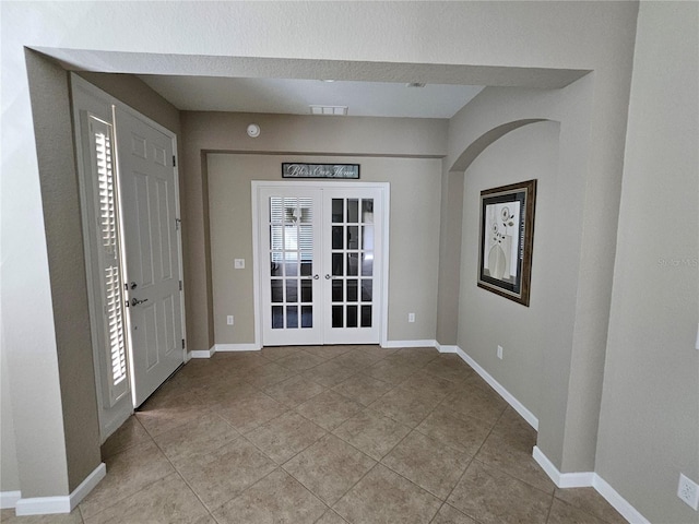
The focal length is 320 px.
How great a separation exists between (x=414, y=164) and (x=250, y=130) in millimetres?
1843

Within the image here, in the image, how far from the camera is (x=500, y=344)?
288 centimetres

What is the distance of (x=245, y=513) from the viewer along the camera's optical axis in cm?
166

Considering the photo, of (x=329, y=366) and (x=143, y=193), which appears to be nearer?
(x=143, y=193)

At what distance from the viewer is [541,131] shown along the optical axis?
7.57 feet

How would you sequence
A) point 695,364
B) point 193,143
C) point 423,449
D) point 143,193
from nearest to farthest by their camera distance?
point 695,364
point 423,449
point 143,193
point 193,143

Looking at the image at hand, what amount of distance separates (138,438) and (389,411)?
185cm

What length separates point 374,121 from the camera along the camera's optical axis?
344 cm

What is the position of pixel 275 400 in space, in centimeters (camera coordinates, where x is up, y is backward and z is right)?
(-119, -274, -64)

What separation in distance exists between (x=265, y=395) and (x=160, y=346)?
1080mm

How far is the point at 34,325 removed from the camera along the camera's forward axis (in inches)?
62.1

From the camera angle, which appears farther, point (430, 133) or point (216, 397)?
point (430, 133)

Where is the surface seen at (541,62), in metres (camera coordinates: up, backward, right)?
(1.01, -1.60, 0.97)

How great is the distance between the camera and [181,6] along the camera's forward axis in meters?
1.48

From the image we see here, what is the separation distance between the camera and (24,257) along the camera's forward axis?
1536mm

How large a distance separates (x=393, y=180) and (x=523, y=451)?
9.18 feet

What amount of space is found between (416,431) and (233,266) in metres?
2.57

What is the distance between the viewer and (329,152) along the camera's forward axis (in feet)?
11.3

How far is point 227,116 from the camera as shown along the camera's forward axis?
130 inches

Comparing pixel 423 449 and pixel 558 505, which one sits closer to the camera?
pixel 558 505

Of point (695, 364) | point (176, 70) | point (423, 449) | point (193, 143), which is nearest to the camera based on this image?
point (695, 364)

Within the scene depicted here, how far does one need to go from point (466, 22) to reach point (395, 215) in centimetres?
227

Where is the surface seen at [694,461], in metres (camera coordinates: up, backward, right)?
(-0.85, -1.35, 1.47)
